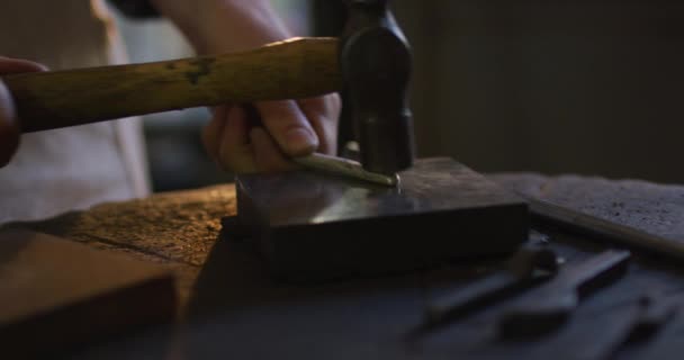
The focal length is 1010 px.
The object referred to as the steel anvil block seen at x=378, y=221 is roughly 156 millimeters long.
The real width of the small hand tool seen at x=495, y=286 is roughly 14 millimeters.
